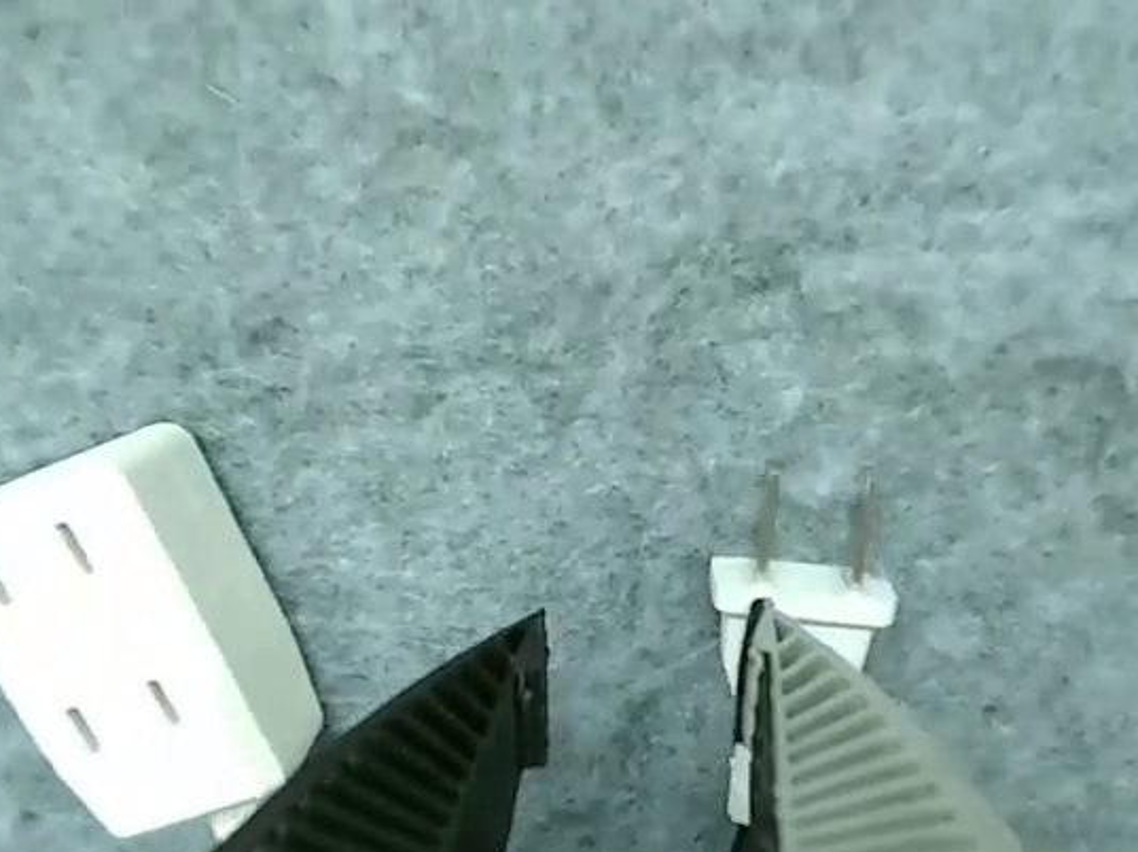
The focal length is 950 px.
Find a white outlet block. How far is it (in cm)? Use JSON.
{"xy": [121, 628], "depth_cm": 11.8}
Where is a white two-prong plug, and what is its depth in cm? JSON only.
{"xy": [804, 590], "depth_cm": 13.1}
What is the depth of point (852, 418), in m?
0.126
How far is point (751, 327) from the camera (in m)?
0.122
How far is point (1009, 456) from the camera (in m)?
0.127
